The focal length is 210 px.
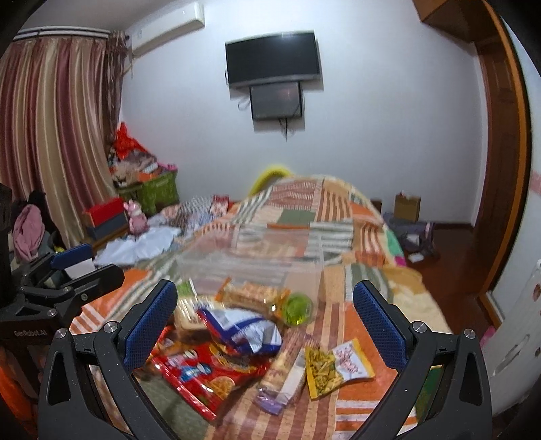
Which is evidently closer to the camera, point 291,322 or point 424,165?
point 291,322

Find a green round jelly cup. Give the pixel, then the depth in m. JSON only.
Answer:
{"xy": [298, 310], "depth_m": 0.292}

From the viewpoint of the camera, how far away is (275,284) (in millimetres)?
336

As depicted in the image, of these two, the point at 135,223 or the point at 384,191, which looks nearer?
the point at 135,223

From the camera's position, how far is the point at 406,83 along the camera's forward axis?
1.112 metres

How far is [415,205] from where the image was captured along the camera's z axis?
1.231 meters

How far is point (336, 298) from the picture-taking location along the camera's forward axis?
33.9 centimetres

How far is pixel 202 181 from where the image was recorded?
1.898 metres

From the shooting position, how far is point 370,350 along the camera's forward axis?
0.223 meters

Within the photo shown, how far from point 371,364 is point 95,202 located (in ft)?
6.863

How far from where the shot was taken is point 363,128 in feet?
4.581

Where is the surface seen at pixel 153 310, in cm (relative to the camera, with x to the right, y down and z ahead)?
(-5.0, 3.8, 7.8)

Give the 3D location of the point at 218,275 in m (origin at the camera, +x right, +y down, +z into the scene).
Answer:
(-0.081, 0.088, 0.353)

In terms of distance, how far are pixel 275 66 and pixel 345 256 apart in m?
1.519

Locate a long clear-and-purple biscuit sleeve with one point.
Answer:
(284, 376)

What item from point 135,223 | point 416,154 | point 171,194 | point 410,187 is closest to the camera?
point 135,223

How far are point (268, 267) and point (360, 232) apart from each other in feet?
1.111

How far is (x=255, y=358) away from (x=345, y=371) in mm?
113

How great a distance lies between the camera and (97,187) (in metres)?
1.419
